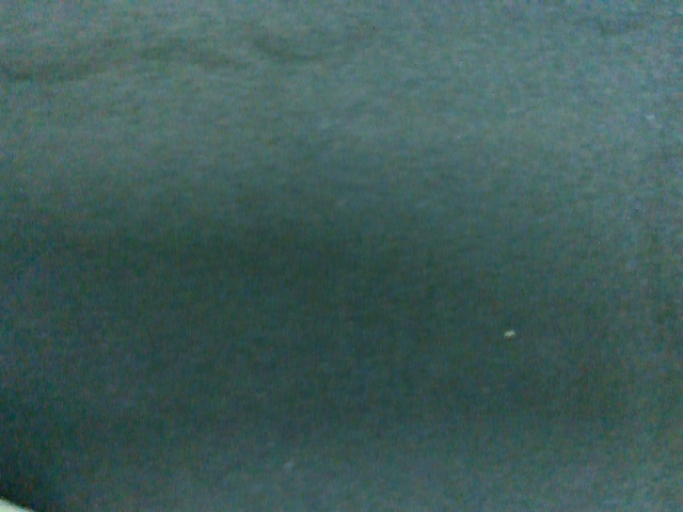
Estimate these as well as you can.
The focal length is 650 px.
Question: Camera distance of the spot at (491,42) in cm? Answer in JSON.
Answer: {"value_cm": 12.1}

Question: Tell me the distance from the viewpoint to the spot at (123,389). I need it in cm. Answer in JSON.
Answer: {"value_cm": 12.3}

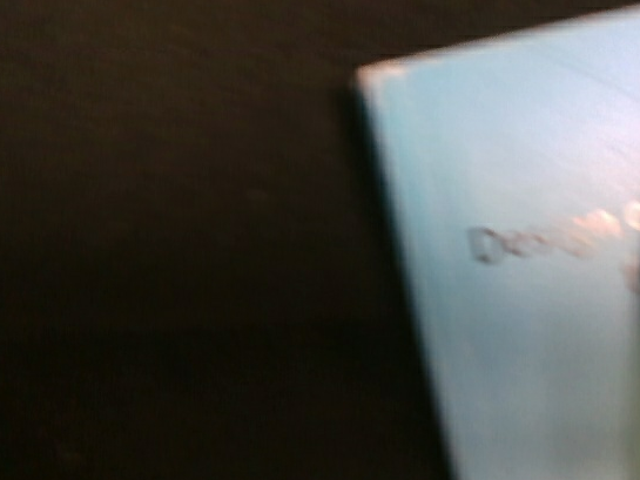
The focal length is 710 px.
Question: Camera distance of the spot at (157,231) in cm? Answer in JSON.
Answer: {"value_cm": 13.7}

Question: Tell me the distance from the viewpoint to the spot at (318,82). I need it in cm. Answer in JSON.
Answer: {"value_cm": 13.6}

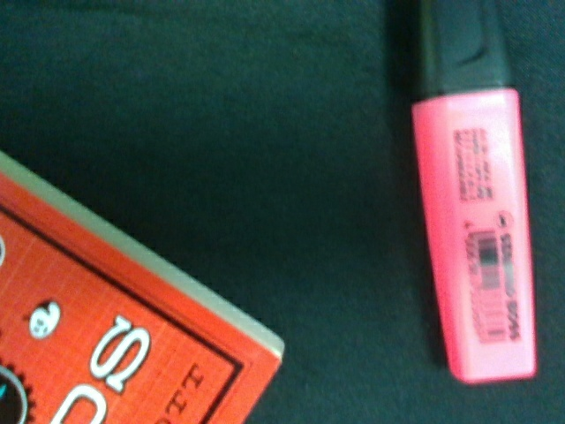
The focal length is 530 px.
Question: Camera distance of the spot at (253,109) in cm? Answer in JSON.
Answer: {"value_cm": 15.3}

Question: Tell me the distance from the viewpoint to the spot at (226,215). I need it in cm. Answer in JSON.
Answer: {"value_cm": 15.4}

